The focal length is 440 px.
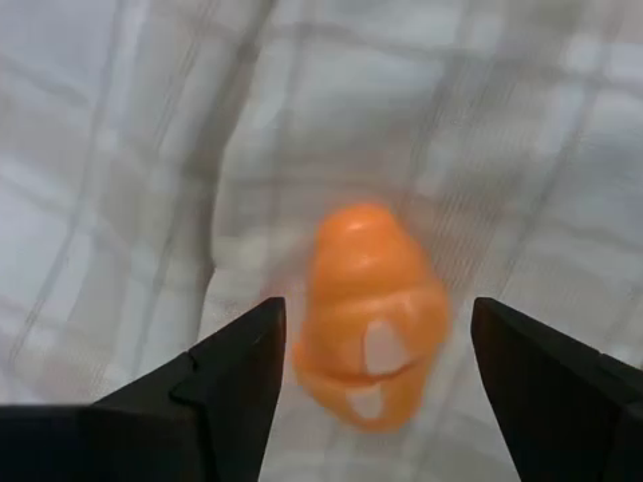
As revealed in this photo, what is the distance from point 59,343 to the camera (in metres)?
0.151

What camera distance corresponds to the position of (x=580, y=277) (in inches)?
4.86

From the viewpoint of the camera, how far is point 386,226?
0.116 meters

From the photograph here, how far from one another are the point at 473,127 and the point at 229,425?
0.089 meters

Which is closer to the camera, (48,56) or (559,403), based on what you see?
(559,403)

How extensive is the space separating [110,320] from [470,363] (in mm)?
121

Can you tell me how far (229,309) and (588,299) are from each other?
0.358 ft

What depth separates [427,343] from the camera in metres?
0.112

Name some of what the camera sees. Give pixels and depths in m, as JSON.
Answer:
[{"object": "white plaid towel", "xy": [560, 149], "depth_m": 0.110}]

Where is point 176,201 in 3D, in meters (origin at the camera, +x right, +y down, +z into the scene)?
(-0.041, -0.011, 0.127)

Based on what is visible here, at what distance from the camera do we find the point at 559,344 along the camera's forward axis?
0.248 ft

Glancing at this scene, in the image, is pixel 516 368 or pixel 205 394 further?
pixel 516 368

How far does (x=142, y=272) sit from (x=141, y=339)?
2.4 centimetres

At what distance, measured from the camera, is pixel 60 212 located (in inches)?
5.73

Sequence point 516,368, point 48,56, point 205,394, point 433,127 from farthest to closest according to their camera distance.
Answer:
point 48,56, point 433,127, point 516,368, point 205,394

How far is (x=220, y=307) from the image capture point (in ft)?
0.445

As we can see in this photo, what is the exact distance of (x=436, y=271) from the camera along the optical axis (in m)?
0.133

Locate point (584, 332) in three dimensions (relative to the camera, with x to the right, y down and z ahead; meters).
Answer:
(0.082, 0.029, 0.129)
